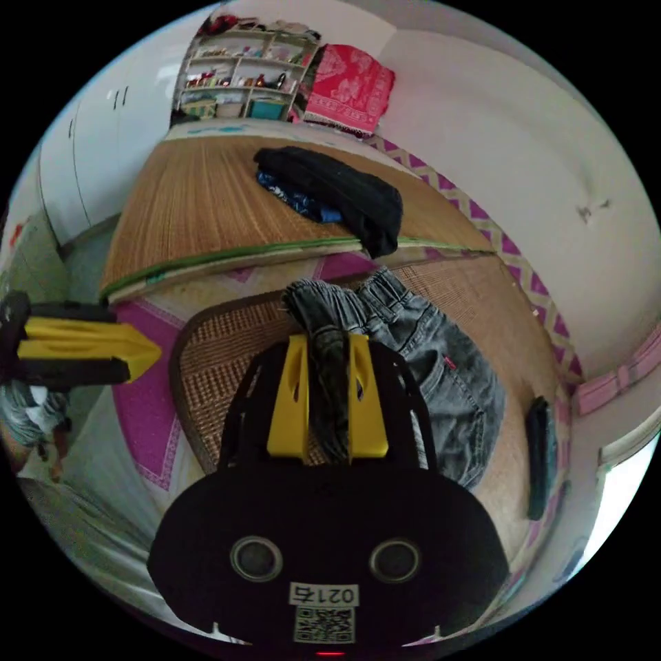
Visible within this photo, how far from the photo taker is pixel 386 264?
0.432 meters

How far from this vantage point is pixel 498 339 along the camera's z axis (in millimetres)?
526

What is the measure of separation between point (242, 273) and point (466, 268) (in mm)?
824

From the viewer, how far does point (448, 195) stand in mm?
1479

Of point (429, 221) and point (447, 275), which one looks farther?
point (429, 221)

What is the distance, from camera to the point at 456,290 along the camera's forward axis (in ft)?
1.730

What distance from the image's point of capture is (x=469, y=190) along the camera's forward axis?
1.302 meters

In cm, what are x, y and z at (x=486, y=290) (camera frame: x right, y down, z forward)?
(65.5, -19.7, 67.6)

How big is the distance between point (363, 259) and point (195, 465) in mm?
456

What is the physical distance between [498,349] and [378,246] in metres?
0.505

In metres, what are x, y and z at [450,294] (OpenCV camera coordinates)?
(0.336, -0.123, 0.498)

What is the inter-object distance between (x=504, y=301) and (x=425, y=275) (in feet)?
2.187

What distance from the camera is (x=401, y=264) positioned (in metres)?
0.462

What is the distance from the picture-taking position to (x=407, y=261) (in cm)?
47.8

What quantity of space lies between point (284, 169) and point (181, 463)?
1.990 ft

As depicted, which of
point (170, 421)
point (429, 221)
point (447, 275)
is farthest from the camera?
point (429, 221)

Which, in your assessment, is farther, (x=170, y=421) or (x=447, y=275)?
(x=447, y=275)

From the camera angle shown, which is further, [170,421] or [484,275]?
[484,275]

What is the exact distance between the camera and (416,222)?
0.679 metres

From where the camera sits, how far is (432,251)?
59.6cm

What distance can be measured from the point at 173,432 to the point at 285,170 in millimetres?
569

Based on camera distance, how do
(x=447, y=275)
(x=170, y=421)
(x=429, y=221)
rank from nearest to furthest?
(x=170, y=421) < (x=447, y=275) < (x=429, y=221)

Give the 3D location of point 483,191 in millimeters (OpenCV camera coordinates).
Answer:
(1417, -1371, 1203)
